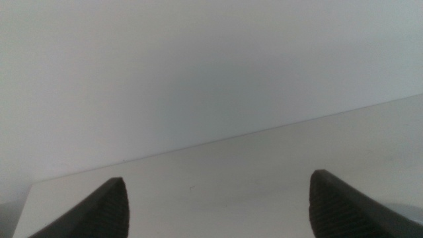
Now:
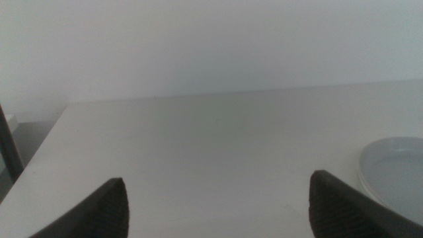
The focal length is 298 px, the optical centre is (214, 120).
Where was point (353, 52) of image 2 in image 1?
[319, 91]
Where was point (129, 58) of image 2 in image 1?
[90, 130]
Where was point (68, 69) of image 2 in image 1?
[26, 151]
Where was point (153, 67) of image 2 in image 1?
[117, 134]
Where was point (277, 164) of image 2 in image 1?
out of view
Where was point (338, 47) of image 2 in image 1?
[303, 89]
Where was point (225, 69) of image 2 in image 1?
[193, 125]
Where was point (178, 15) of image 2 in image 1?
[136, 82]
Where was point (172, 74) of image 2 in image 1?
[139, 137]
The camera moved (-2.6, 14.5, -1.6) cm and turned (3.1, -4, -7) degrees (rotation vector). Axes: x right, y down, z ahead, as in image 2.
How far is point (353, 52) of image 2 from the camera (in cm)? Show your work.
In image 1: (319, 91)
Lens distortion: small
With the camera's turn undone = (319, 91) rotated by (-3.1, 4, 7) degrees = (345, 121)
Shift in y = 121 − 52 = 69 px
Pixels from centre = 121 − 120 = 1 px
Depth = (focal length × move down − pixels from centre × move ahead) / shift = (298 × 14.5 − 1 × (-1.6)) / 69 = (4321 − (-1.6)) / 69 = 4322.6 / 69 = 62.6 cm
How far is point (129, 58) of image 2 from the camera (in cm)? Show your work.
In image 1: (90, 130)
Lens distortion: small
With the camera's turn undone = (90, 130) rotated by (-3.1, 4, 7) degrees = (112, 132)
Shift in y = 132 − 58 = 74 px
Pixels from centre = 132 − 120 = 12 px
Depth = (focal length × move down − pixels from centre × move ahead) / shift = (298 × 14.5 − 12 × (-1.6)) / 74 = (4321 − (-19.2)) / 74 = 4340.2 / 74 = 58.7 cm
